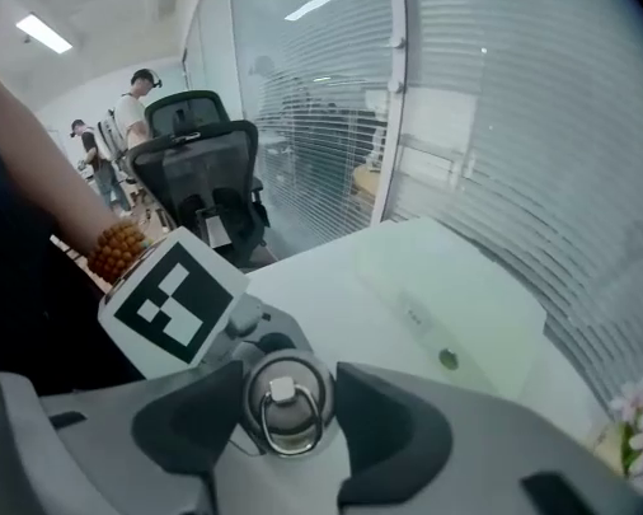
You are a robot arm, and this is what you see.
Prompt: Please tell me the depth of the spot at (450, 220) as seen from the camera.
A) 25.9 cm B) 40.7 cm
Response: B

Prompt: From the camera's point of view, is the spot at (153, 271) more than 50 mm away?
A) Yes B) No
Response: A

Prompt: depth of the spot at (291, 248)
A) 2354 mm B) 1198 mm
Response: B

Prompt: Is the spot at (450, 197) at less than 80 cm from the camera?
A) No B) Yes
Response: B

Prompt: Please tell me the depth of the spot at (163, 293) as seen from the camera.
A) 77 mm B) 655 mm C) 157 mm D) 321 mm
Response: A

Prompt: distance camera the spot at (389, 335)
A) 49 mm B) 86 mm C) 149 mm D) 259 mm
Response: D

